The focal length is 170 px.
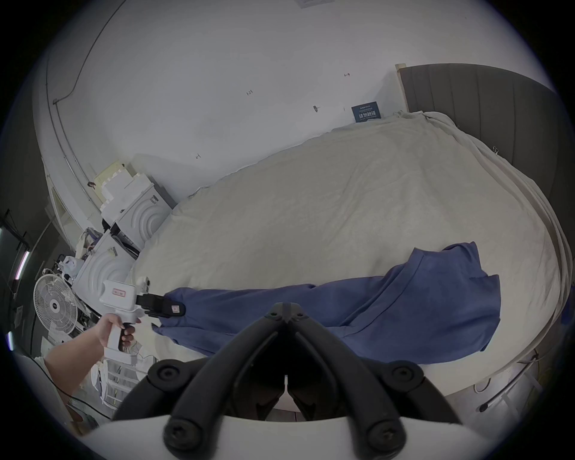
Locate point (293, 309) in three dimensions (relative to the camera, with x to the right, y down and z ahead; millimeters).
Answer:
(3, 47, 94)

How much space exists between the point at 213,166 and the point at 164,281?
1.039 metres

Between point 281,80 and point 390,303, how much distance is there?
119.0cm

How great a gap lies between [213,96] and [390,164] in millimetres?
1178

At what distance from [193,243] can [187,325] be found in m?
0.378

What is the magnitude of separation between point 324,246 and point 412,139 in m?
0.537

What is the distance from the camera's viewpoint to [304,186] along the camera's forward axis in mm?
533

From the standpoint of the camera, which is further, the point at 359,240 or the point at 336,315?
the point at 359,240

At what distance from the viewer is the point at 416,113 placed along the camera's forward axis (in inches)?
21.42

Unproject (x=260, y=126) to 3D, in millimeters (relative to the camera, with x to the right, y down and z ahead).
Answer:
(-185, -705, 1007)

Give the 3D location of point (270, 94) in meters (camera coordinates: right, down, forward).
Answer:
(-0.109, -0.858, 0.849)

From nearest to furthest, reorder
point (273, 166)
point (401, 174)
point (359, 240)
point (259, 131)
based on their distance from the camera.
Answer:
point (359, 240), point (401, 174), point (273, 166), point (259, 131)

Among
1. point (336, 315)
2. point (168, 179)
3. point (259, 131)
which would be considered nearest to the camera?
point (336, 315)

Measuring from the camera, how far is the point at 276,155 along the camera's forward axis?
3.104 feet

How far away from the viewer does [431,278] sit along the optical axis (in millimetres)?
185

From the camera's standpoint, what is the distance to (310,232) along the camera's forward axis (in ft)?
1.250

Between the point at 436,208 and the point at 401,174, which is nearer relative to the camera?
the point at 436,208

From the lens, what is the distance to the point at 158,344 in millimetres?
325

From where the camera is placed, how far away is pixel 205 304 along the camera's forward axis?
12.79 inches

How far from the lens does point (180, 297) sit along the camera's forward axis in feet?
1.157

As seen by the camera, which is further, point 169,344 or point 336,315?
point 169,344

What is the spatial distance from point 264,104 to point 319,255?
1056 millimetres

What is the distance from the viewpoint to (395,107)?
2.521 feet
